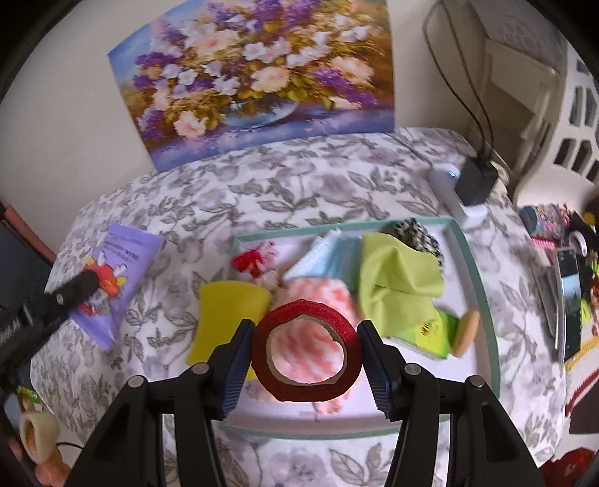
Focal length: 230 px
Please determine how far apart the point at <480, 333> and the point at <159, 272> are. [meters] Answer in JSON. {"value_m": 0.462}
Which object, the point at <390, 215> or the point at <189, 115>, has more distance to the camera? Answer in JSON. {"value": "point at <189, 115>"}
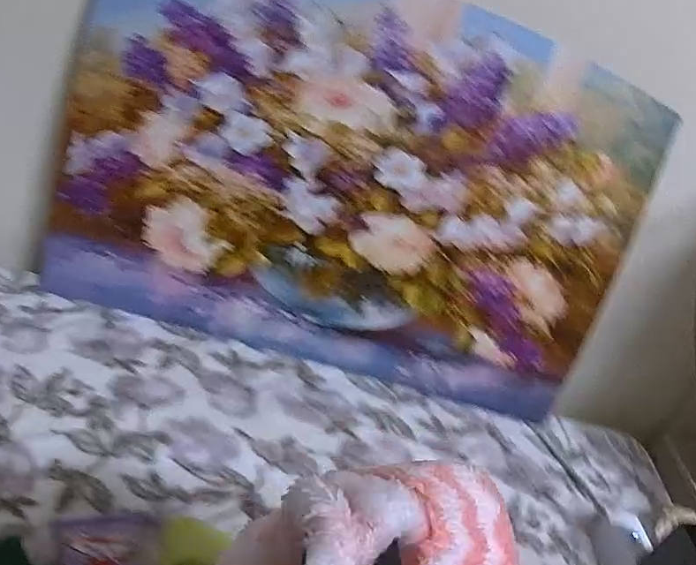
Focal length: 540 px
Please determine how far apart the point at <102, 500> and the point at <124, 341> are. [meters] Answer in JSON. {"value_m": 0.200}
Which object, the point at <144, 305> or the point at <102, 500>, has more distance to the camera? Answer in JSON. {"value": "point at <144, 305>"}
